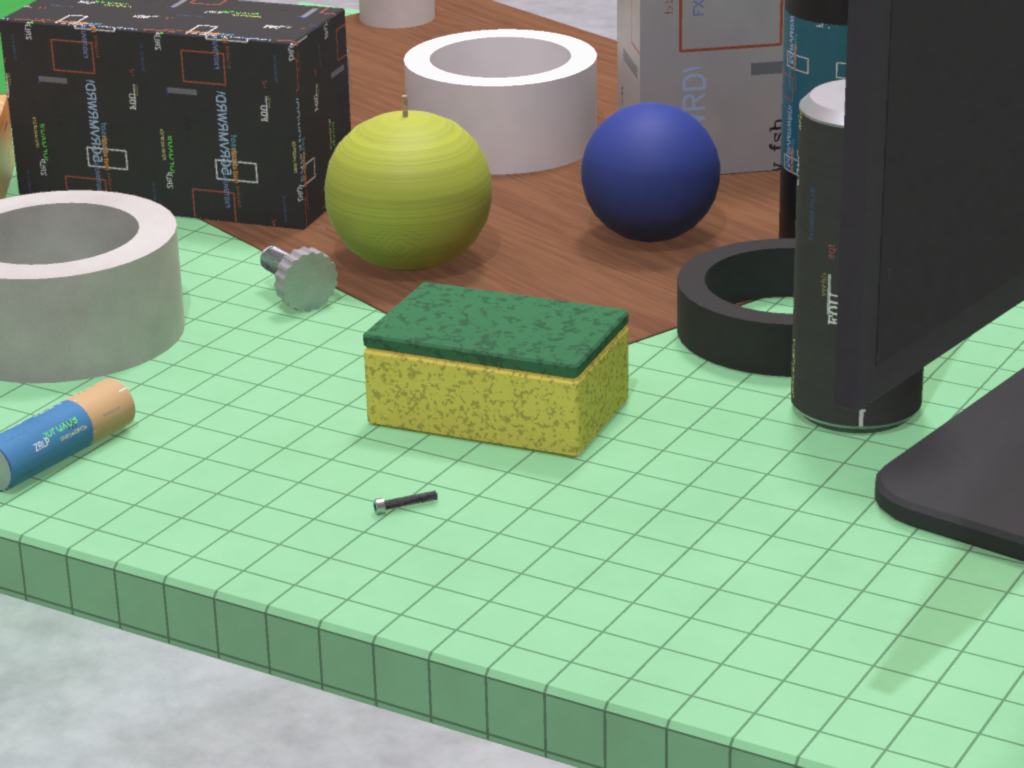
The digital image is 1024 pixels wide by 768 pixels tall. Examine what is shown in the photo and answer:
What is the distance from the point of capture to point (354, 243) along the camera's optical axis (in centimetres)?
110.5

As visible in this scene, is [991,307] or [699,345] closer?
[991,307]

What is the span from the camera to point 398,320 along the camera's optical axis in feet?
3.18

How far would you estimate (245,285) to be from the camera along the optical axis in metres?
1.12

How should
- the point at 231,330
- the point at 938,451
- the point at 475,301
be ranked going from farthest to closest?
the point at 231,330 > the point at 475,301 > the point at 938,451

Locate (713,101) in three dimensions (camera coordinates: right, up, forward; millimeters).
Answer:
(103, 144, 1220)

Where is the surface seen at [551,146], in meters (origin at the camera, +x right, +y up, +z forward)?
(0.021, 0.124, 1.248)

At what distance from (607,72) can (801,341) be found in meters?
0.48

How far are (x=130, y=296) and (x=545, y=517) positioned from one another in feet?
0.76

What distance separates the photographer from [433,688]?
0.82 metres

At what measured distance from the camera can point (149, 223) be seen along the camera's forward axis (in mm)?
1059

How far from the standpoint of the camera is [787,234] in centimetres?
113.5

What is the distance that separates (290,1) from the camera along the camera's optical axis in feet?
16.22

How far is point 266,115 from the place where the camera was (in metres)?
1.16

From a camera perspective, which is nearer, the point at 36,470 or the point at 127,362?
the point at 36,470

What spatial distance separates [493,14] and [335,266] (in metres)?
0.48

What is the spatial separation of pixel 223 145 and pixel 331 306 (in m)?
0.13
